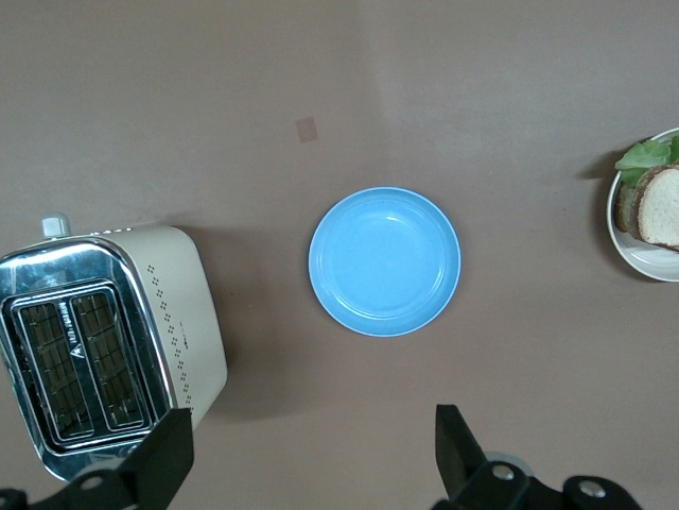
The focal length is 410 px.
(1) What about the blue plate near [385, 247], within 20 cm of the jaw tips? (Y/N)
Solution: N
